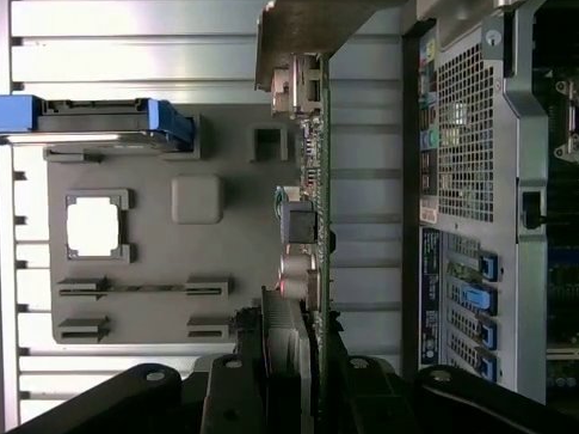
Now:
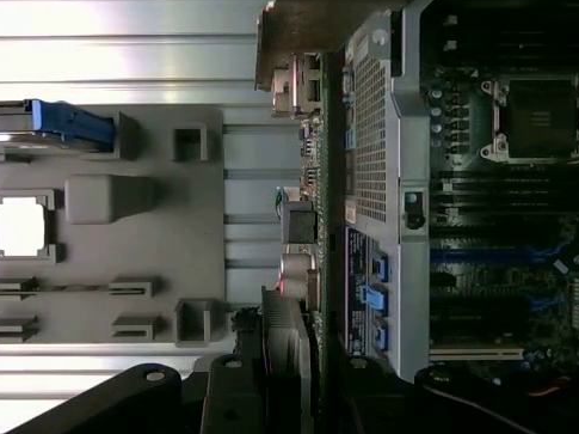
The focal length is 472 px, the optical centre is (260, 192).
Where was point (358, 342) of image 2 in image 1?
[432, 341]
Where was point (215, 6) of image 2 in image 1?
hidden
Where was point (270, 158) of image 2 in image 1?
[342, 158]
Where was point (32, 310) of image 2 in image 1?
[104, 310]
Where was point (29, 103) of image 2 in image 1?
[142, 102]
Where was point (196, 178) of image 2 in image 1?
[269, 179]
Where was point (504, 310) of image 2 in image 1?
[577, 310]
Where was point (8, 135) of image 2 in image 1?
[118, 135]
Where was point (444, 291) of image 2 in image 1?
hidden
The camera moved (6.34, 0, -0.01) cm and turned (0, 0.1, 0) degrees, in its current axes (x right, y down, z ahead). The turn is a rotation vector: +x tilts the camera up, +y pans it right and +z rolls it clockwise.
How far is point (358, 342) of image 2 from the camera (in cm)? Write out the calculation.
Same point in image 1: (432, 341)
Lens distortion: small
With the camera's turn undone = (432, 341) rotated by (0, -0.1, 0) degrees = (431, 341)
Disparity in x = 431 − 358 = 73 px
Pixels from centre = 431 − 260 = 171 px
Depth = (focal length × move right − pixels from centre × move ahead) ÷ disparity = (472 × 6.34 − 171 × (-0.01)) ÷ 73 = (2992.48 − (-1.71)) ÷ 73 = 2994.19 ÷ 73 = 41.0 cm
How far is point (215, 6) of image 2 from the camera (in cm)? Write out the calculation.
Same point in image 1: hidden, so can't triangulate
Depth by eye ≈ 41.3 cm
